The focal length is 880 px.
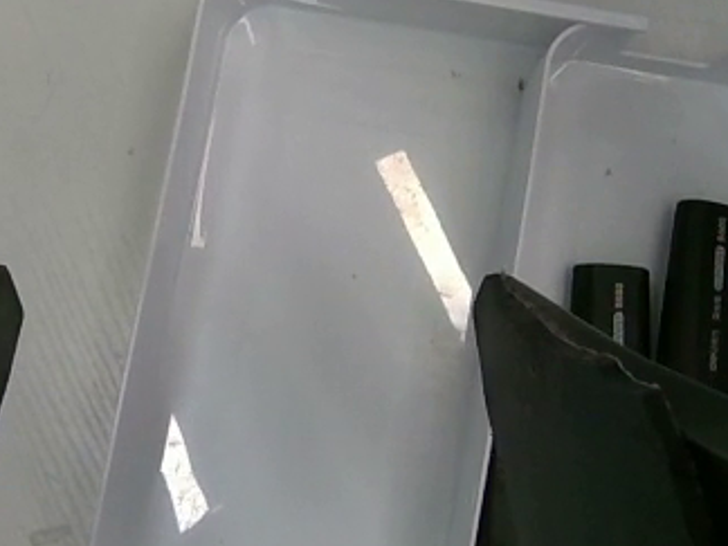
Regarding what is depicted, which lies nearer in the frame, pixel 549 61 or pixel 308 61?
pixel 549 61

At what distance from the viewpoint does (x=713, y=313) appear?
11.11 inches

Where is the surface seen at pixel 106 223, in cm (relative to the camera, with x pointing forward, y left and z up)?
(30.1, 9.0, 1.7)

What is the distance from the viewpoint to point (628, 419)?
9.3cm

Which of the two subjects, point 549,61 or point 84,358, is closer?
point 549,61

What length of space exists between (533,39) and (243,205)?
0.111 m

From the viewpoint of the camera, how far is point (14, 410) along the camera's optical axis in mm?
298

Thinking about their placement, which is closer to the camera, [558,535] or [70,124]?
[558,535]

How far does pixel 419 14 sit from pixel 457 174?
55 millimetres

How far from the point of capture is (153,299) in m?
0.276

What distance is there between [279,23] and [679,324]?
163 mm

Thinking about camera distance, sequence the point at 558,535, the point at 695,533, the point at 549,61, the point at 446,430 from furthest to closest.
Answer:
the point at 446,430
the point at 549,61
the point at 558,535
the point at 695,533

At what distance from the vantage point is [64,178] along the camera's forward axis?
11.84 inches

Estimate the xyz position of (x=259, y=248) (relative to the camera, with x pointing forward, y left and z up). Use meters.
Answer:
(0.298, 0.036, 0.009)

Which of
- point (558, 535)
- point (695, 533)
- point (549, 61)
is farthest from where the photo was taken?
point (549, 61)

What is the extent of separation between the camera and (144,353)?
0.278 m

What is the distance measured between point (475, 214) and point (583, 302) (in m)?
0.045

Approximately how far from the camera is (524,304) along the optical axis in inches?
5.18

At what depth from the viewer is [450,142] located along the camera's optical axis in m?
0.302

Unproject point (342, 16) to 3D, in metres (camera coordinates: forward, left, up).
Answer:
(0.300, 0.008, 0.089)

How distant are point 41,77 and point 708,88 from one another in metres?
0.231

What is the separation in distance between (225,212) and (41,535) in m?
0.126

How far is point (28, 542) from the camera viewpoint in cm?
29.6
